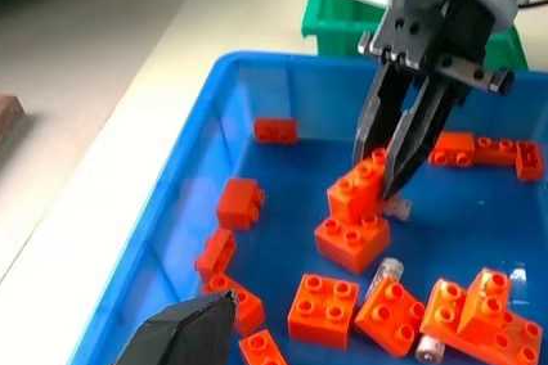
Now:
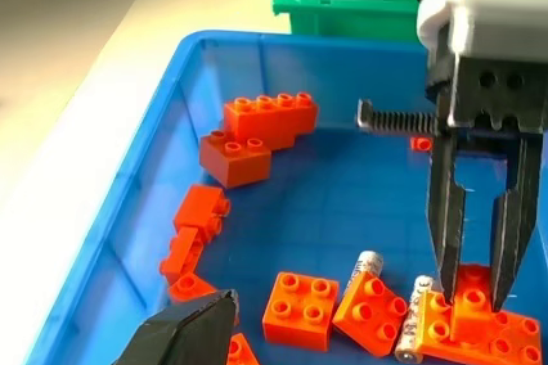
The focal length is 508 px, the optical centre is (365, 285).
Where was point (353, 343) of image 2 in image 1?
[372, 342]
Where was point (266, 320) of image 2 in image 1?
[291, 318]
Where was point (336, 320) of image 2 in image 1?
[357, 320]
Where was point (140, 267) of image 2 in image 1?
[177, 267]
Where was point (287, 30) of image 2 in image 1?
[314, 51]
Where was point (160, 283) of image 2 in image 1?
[194, 281]
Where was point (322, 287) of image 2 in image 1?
[343, 288]
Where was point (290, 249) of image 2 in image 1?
[314, 255]
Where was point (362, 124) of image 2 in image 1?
moved
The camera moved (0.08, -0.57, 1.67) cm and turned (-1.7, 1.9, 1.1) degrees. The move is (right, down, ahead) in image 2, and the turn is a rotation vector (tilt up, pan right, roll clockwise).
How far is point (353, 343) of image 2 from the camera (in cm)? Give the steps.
Same point in image 1: (372, 342)
Lens distortion: small
With the camera's turn undone = (372, 342) rotated by (1.7, -1.9, -1.1) degrees = (356, 327)
Parallax in y = 327 - 343 = -16 px
Pixels from centre = 327 - 285 = 42 px
Depth = (focal length * move down - pixels from centre * move ahead) / parallax = (508 * (-0.57) - 42 * 1.67) / (-16) = (-289.56 - 70.14) / (-16) = -359.7 / (-16) = 22.5 cm
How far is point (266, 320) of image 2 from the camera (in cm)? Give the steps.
Same point in image 1: (291, 318)
Lens distortion: small
With the camera's turn undone = (291, 318) rotated by (1.7, -1.9, -1.1) degrees = (274, 305)
Parallax in y = 305 - 320 = -15 px
Pixels from centre = 305 - 285 = 20 px
Depth = (focal length * move down - pixels from centre * move ahead) / parallax = (508 * (-0.57) - 20 * 1.67) / (-15) = (-289.56 - 33.4) / (-15) = -322.96 / (-15) = 21.5 cm
